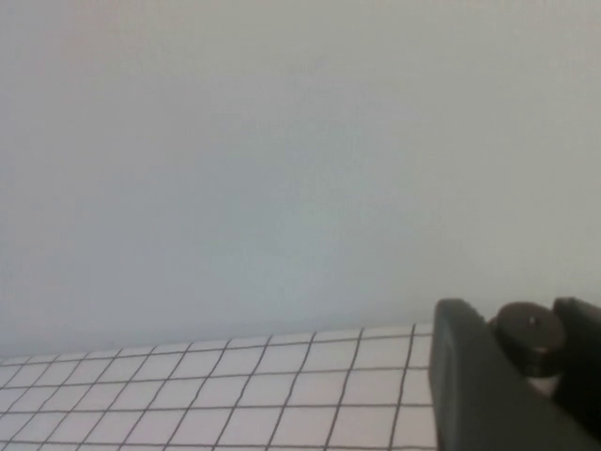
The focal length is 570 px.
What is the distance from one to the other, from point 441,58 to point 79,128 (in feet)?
1.073

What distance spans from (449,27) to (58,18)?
1.038 feet

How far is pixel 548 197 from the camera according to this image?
422 mm

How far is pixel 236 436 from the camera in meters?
0.454

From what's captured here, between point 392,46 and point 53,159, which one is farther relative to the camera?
point 53,159

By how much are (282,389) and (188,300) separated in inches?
6.23

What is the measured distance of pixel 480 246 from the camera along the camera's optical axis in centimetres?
45.9

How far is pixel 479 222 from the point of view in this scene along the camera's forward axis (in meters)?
0.448

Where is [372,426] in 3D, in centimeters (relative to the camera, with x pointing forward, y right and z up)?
(41.1, 5.7, -14.0)

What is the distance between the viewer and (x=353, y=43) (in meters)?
0.409

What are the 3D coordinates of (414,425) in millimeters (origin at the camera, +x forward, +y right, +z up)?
(399, 85, -135)

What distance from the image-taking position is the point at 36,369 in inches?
27.21

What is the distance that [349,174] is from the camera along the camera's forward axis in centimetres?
46.2

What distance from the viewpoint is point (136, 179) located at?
53.4 centimetres

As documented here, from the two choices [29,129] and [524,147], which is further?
[29,129]

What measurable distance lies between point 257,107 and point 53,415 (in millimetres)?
376

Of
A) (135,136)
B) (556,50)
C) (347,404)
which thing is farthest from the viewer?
(135,136)

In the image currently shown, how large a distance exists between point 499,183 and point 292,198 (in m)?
0.167

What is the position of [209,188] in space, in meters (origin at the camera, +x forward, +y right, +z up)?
(0.512, -0.075, 0.040)

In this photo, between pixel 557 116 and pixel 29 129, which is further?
pixel 29 129

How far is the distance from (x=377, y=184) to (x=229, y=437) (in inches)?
9.29

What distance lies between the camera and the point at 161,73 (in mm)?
472

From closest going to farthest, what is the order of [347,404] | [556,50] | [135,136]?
[556,50] < [347,404] < [135,136]
